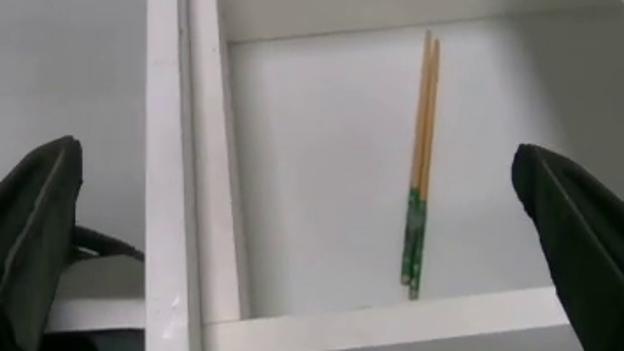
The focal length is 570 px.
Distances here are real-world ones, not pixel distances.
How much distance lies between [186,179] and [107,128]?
2.462ft

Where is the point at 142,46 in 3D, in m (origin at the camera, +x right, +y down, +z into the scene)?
(-0.318, -0.242, 1.048)

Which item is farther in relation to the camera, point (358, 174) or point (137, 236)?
point (137, 236)

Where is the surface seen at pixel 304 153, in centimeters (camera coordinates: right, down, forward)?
(-0.8, -1.8, 47.6)

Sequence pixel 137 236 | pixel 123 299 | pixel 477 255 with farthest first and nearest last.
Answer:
1. pixel 137 236
2. pixel 123 299
3. pixel 477 255

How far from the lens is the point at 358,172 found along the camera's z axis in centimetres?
47.1

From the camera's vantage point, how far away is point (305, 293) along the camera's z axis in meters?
0.417

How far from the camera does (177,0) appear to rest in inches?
12.67

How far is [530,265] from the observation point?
17.22 inches

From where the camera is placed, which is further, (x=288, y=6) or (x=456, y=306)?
(x=288, y=6)

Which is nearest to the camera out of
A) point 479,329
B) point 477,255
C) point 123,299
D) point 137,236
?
point 479,329

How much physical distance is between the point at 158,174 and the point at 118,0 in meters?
0.964

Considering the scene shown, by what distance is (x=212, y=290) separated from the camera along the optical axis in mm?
268

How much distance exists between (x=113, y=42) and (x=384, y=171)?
76.8 centimetres

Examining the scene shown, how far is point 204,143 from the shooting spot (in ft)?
1.018

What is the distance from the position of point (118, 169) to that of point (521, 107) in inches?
25.63

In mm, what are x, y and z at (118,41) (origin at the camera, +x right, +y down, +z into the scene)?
(-369, -255, 1057)

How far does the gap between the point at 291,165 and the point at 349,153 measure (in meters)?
0.050

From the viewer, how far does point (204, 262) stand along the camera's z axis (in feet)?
0.899

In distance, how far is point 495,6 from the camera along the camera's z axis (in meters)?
0.503

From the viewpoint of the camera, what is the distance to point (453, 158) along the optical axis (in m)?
0.483

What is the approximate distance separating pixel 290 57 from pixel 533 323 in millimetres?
329

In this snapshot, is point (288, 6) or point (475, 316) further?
point (288, 6)
